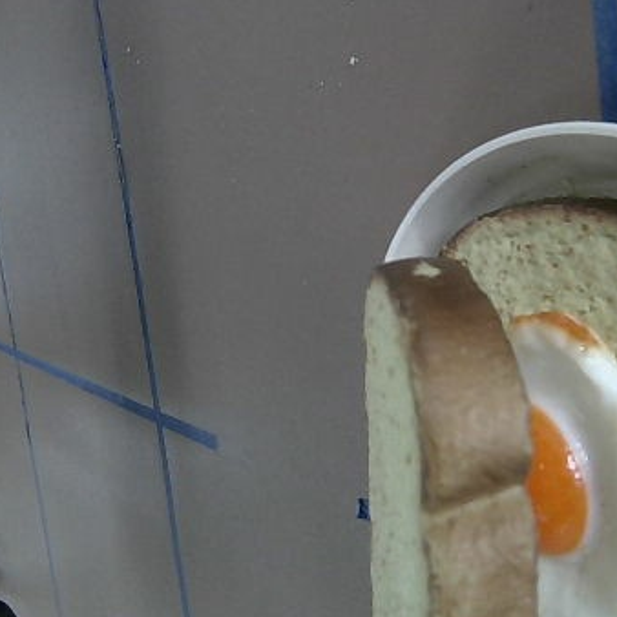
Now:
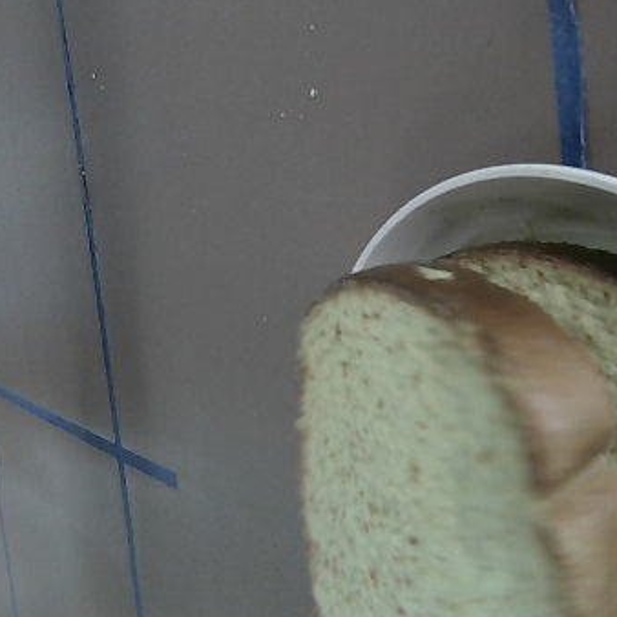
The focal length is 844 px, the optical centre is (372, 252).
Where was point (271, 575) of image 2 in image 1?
[312, 530]
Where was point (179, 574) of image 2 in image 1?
[220, 532]
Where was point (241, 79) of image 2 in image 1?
[280, 49]
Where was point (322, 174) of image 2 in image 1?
[361, 140]
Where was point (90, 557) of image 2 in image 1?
[129, 520]
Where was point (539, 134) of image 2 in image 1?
[580, 94]
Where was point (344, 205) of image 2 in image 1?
[384, 169]
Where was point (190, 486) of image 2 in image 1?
[230, 447]
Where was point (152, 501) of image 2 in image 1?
[191, 463]
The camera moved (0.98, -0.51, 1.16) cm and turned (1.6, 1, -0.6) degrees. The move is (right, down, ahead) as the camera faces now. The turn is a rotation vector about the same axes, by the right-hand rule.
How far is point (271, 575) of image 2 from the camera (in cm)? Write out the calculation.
Match in image 1: (312, 530)
Lens distortion: small
Corrected for the turn = (312, 530) rotated by (-1.6, -1, 0.6) degrees = (293, 556)
Parallax in x = 293 - 271 = 22 px
Pixels from centre = 293 - 372 = -79 px
Depth = (focal length * move right - pixels from centre * move ahead) / parallax = (844 * 0.98 - (-79) * 1.16) / 22 = (827.12 - (-91.64)) / 22 = 918.76 / 22 = 41.8 cm
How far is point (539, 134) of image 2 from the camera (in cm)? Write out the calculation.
Match in image 1: (580, 94)
Lens distortion: small
Corrected for the turn = (580, 94) rotated by (-1.6, -1, 0.6) degrees = (565, 121)
Parallax in x = 565 - 539 = 26 px
Pixels from centre = 565 - 372 = 193 px
Depth = (focal length * move right - pixels from centre * move ahead) / parallax = (844 * 0.98 - 193 * 1.16) / 26 = (827.12 - 223.88) / 26 = 603.24 / 26 = 23.2 cm
